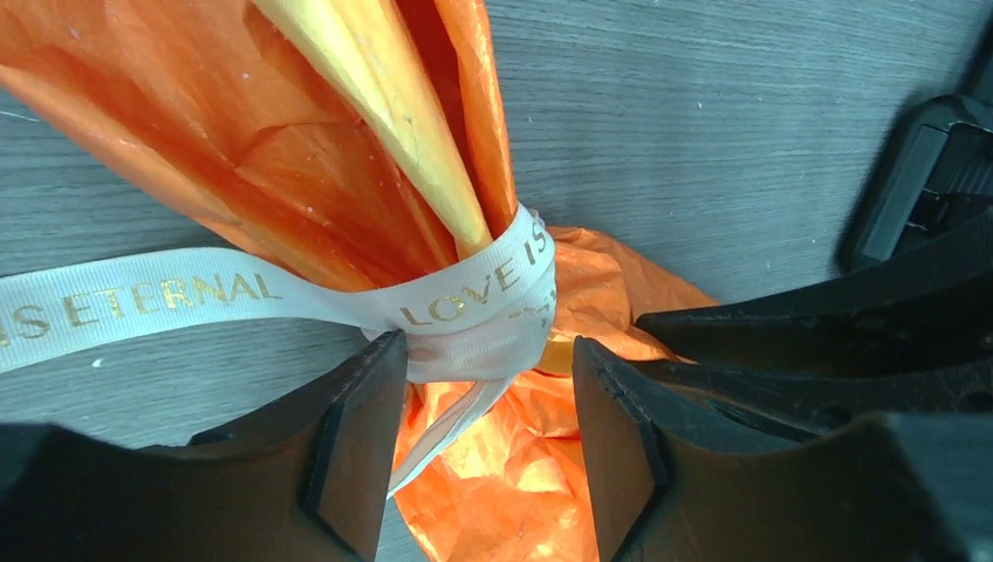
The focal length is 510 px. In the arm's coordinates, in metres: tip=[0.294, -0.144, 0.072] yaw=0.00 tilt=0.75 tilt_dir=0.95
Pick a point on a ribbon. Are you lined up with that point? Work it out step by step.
Ribbon: at (473, 313)
Spot straight below the gripper: (485, 344)
Offset right in the picture ≈ -0.009 m
Offset up in the picture ≈ 0.015 m
Picture right, in the arm's axes = (cos(yaw), sin(yaw)) = (cos(0.00), sin(0.00)) = (1.000, 0.000)
Picture up, in the arm's axes = (-sin(yaw), cos(yaw)) = (0.000, 1.000)
Move = offset right * picture right + offset up * picture up = -0.009 * (1.000, 0.000) + 0.015 * (0.000, 1.000) = (-0.009, 0.015) m
Target = tip + move = (0.294, -0.144) + (-0.009, 0.015) = (0.285, -0.129) m
Length of the move = sqrt((-0.009)^2 + 0.015^2) = 0.017 m
Lined up (within 0.02 m)? 0.017 < 0.02, so yes
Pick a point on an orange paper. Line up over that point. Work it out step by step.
Orange paper: at (170, 82)
Spot straight below the gripper: (485, 344)
Offset right in the picture ≈ -0.071 m
Offset up in the picture ≈ 0.073 m
Picture right, in the arm's axes = (cos(yaw), sin(yaw)) = (cos(0.00), sin(0.00)) = (1.000, 0.000)
Picture up, in the arm's axes = (-sin(yaw), cos(yaw)) = (0.000, 1.000)
Move = offset right * picture right + offset up * picture up = -0.071 * (1.000, 0.000) + 0.073 * (0.000, 1.000) = (-0.071, 0.073) m
Target = tip + move = (0.294, -0.144) + (-0.071, 0.073) = (0.223, -0.071) m
Length of the move = sqrt((-0.071)^2 + 0.073^2) = 0.102 m
Lined up before moving (within 0.02 m)? 0.102 >= 0.02, so no
